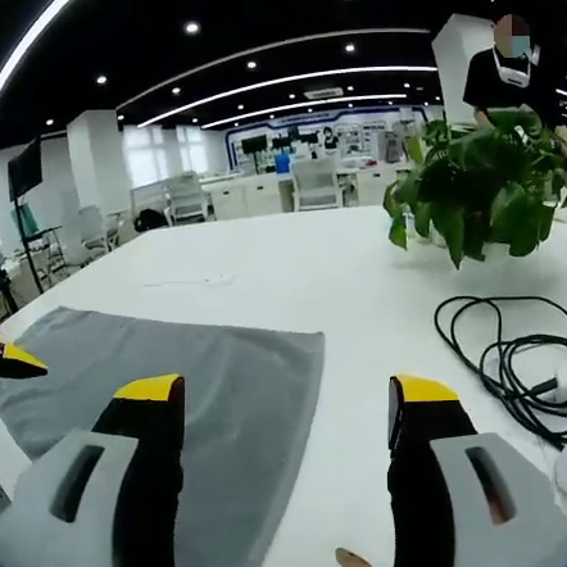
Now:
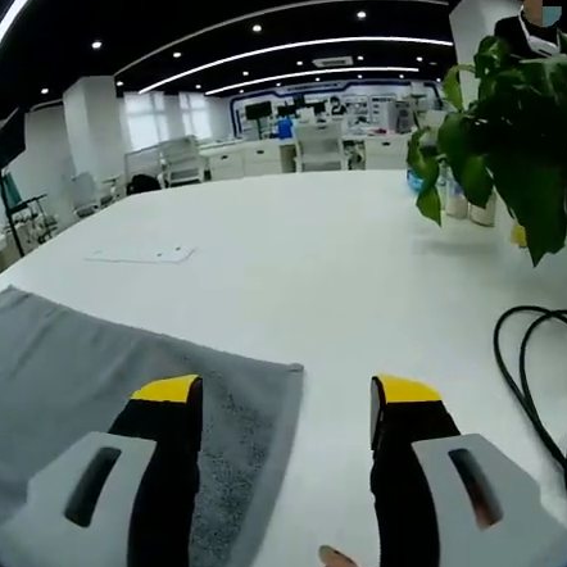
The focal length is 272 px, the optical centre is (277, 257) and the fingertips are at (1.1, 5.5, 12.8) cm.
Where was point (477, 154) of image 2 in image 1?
[426, 202]
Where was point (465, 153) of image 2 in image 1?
[418, 202]
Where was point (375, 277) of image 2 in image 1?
[362, 288]
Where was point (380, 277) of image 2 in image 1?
[366, 287]
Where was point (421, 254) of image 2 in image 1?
[397, 273]
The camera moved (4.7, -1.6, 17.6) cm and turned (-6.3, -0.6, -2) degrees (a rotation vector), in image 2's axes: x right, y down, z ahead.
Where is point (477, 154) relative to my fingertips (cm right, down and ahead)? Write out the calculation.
Match in image 1: (426, 202)
Lens distortion: too large to triangulate
Depth by eye ≈ 20.4 cm
Right of the camera ≈ 20.2 cm
Down from the camera ≈ -10.4 cm
Offset = (right, down, depth) - fingertips = (20.2, -10.4, 20.4) - (1.1, 5.5, 12.8) = (19.1, -15.9, 7.6) cm
Between the fingers? no
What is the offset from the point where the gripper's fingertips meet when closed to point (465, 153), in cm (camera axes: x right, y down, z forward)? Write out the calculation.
Match in image 1: (418, 202)
Lens distortion: too large to triangulate
Depth by eye ≈ 22.0 cm
Right of the camera ≈ 19.7 cm
Down from the camera ≈ -11.0 cm
Offset = (right, down, depth) - fingertips = (19.7, -11.0, 22.0) - (1.1, 5.5, 12.8) = (18.6, -16.5, 9.2) cm
Between the fingers? no
